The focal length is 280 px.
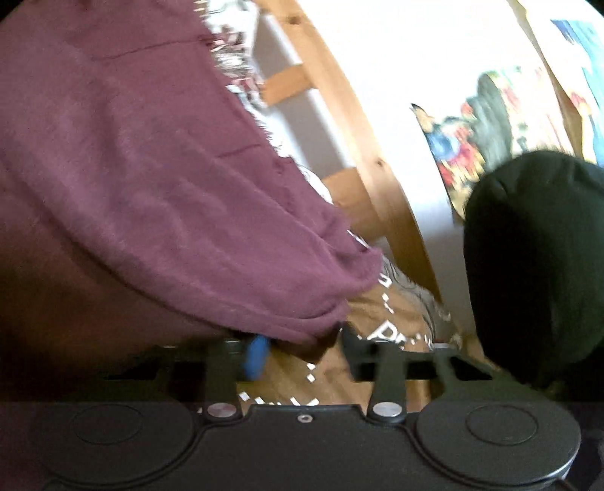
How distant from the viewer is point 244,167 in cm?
19.7

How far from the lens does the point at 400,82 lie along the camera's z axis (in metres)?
0.405

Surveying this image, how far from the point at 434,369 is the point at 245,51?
0.472 metres

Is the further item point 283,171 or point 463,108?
point 463,108

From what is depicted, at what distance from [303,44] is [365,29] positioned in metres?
0.143

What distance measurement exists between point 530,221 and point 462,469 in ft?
0.736

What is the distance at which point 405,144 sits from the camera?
43.7cm

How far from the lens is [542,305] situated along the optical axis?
0.562 ft

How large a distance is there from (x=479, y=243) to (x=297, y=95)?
13.44 inches

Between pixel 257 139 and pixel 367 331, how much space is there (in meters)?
0.183

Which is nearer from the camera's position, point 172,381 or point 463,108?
point 172,381

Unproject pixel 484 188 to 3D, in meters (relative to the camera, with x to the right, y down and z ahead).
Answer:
(0.170, -0.069, 0.224)

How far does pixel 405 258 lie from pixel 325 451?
16.37 inches

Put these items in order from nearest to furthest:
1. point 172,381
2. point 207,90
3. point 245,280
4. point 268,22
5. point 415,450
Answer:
1. point 415,450
2. point 172,381
3. point 245,280
4. point 207,90
5. point 268,22

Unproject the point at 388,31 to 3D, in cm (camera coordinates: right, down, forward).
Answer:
(15.3, -42.0, 37.5)

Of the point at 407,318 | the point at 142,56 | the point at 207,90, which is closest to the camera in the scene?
the point at 142,56

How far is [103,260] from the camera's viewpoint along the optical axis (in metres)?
0.084

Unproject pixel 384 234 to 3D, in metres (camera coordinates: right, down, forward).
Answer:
(0.121, -0.040, 0.422)

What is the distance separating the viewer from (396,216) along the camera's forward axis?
0.413 m

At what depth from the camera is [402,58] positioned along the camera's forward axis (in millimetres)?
389

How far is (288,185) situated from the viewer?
0.233 metres

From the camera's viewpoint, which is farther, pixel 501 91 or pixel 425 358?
pixel 501 91

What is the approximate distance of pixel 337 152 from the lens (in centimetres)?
41.4
